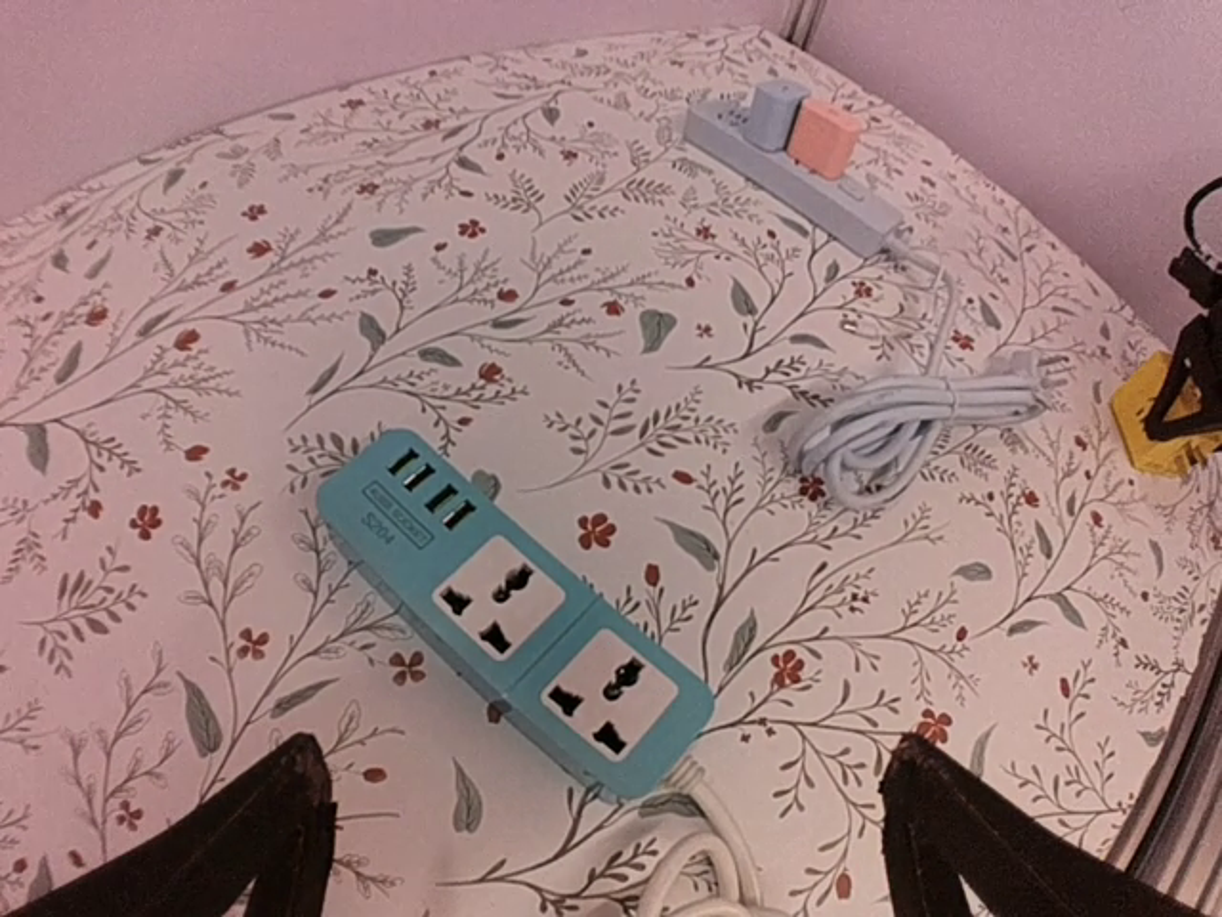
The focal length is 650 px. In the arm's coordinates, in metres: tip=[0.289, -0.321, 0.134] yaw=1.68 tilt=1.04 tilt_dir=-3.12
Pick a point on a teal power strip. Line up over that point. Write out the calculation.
Teal power strip: pixel (510, 619)
Where the gripper would land: (548, 814)
Offset right in the picture ≈ -0.017 m
Offset up in the picture ≈ 0.062 m
Picture right, in the arm's axes = (cos(yaw), sin(yaw)) = (cos(1.68), sin(1.68)) = (-0.109, 0.994)
Picture up, in the arm's axes = (-sin(yaw), cos(yaw)) = (-0.994, -0.109)
Move = offset right × picture right + offset up × picture up = -0.017 × (-0.109, 0.994) + 0.062 × (-0.994, -0.109) = (-0.060, -0.024) m
Goal = tip + move = (0.289, -0.321) + (-0.060, -0.024) = (0.229, -0.345) m
Length of the move = √((-0.060)² + (-0.024)²) = 0.065 m
Already lined up (within 0.02 m)? 0.065 ≥ 0.02, so no
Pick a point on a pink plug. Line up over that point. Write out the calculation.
Pink plug: pixel (825, 134)
Where the gripper would land: (548, 814)
Offset right in the picture ≈ 0.154 m
Offset up in the picture ≈ 0.378 m
Picture right, in the arm's axes = (cos(yaw), sin(yaw)) = (cos(1.68), sin(1.68)) = (-0.109, 0.994)
Picture up, in the arm's axes = (-sin(yaw), cos(yaw)) = (-0.994, -0.109)
Move = offset right × picture right + offset up × picture up = 0.154 × (-0.109, 0.994) + 0.378 × (-0.994, -0.109) = (-0.393, 0.112) m
Goal = tip + move = (0.289, -0.321) + (-0.393, 0.112) = (-0.104, -0.209) m
Length of the move = √((-0.393)² + 0.112²) = 0.409 m
Already lined up (within 0.02 m)? 0.409 ≥ 0.02, so no
